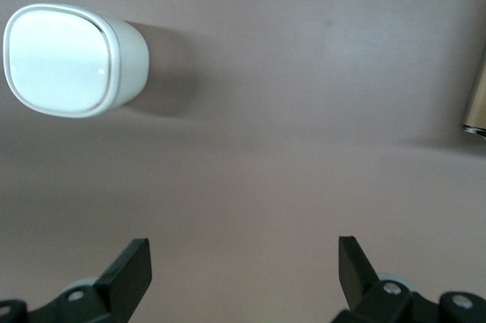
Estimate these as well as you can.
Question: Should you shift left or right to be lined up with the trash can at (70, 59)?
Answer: left

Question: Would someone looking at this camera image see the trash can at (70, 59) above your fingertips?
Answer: yes

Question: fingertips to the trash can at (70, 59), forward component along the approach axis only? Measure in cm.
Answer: 22

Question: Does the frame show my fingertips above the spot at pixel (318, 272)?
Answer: yes

